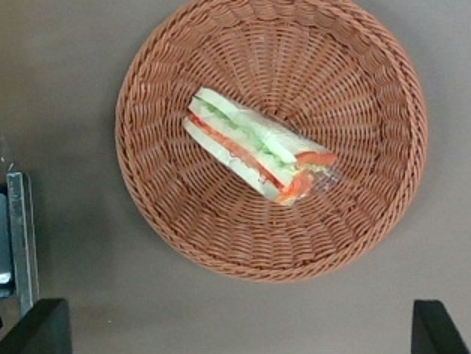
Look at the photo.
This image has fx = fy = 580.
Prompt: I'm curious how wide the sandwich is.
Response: Looks like 57 millimetres.

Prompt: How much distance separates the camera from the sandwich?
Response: I'd estimate 499 millimetres.

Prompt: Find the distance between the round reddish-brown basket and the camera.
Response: Approximately 557 millimetres.

